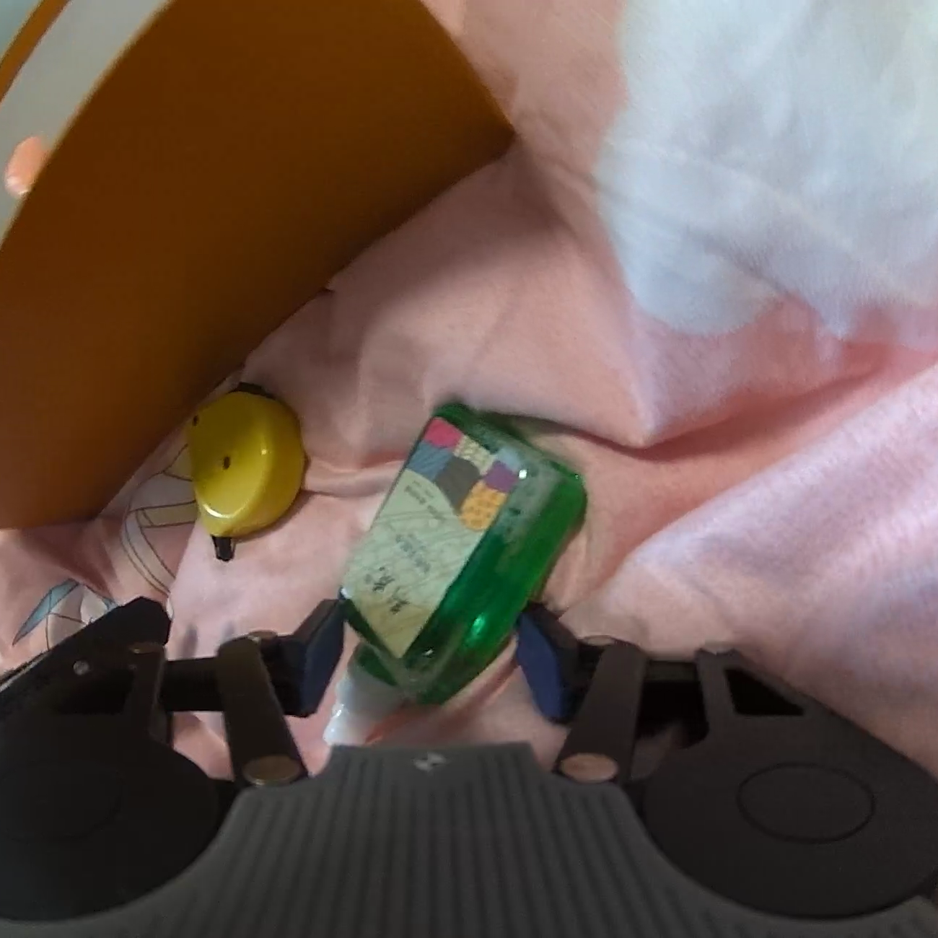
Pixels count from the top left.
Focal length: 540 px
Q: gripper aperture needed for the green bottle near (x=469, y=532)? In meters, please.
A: about 0.049 meters
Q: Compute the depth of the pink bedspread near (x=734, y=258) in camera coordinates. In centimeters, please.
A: about 9.4 centimeters
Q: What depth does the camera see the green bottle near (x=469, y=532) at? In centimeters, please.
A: about 13.7 centimeters
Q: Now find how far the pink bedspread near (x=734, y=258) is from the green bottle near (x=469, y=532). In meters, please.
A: about 0.091 meters
